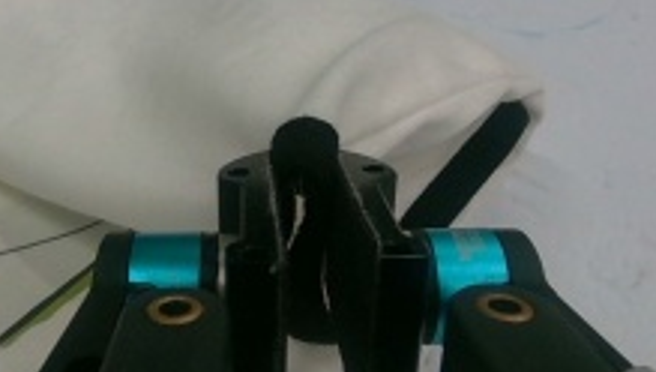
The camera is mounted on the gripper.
Can you measure the surface at (160, 181) to the surface at (238, 283) (mm)? Roughly is fine.
=> approx. 88 millimeters
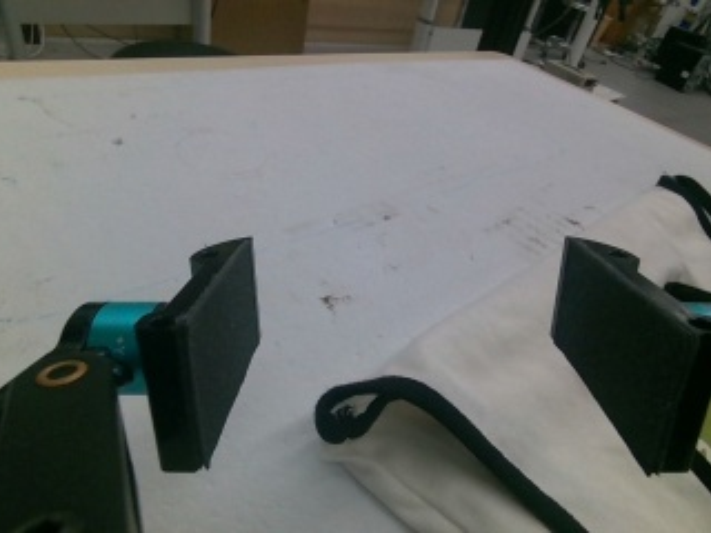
Can you measure the surface at (289, 169) to the surface at (621, 109) (mm)? Roughly is fine.
=> approx. 447 millimeters
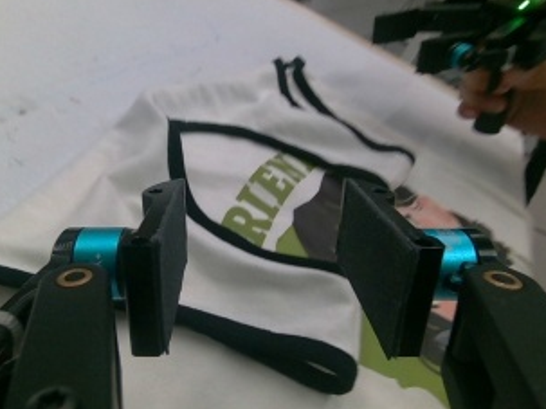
Can you measure the surface at (163, 101) to the surface at (514, 166) (mm)? Roughly is fine.
=> approx. 344 millimeters
